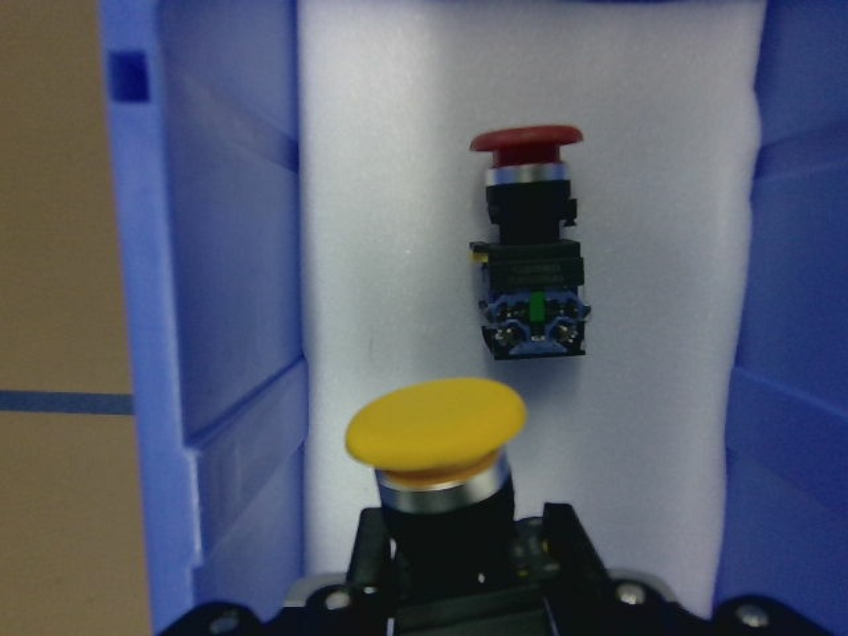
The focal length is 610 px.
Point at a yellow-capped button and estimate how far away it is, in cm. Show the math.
Position in the image: (443, 427)
Endpoints: (346, 439), (525, 417)
Span in the image = √((525 - 346)² + (439 - 417)²) = 180 px
Real span ≈ 4.2 cm
Depth = focal length × real span / span in the image = 610 × 4.2 / 180 = 14.2 cm
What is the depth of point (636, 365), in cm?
24.4
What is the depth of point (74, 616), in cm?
29.3
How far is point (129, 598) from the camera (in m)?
0.291
